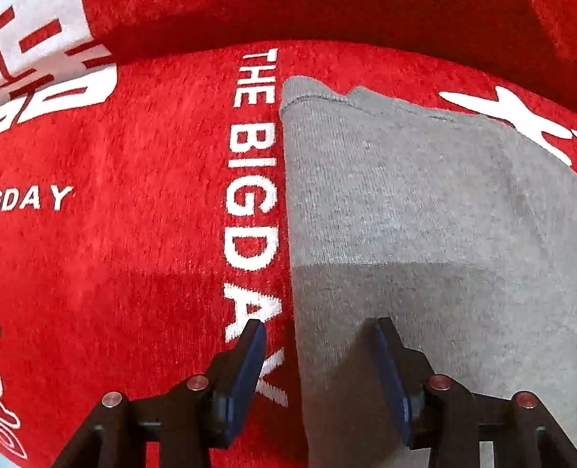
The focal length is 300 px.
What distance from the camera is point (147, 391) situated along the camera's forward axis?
16.4cm

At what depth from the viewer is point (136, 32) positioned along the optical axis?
0.23m

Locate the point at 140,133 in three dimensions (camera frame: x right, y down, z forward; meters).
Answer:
(-0.140, -0.094, 0.243)

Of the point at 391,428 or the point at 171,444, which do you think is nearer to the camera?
the point at 171,444

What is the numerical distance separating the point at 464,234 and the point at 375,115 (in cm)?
9.0

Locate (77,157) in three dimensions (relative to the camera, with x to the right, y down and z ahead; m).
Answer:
(-0.223, -0.082, 0.246)

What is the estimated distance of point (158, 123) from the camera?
24.2 cm

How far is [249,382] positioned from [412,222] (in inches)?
3.96

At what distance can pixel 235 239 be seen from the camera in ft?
0.62

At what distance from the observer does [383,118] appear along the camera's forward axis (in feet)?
0.55

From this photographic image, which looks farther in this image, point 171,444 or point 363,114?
point 363,114

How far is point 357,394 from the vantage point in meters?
0.11

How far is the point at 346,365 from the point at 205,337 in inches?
3.73

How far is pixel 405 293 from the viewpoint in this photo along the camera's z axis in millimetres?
120

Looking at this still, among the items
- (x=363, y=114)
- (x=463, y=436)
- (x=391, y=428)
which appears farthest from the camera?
(x=363, y=114)

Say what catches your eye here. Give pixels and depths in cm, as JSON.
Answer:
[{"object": "small grey knit garment", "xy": [437, 234], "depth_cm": 13.0}, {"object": "red plush cover", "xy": [101, 258], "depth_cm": 20.4}]

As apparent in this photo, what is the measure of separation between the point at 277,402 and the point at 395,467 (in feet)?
0.26

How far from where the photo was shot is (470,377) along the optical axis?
10.6 centimetres
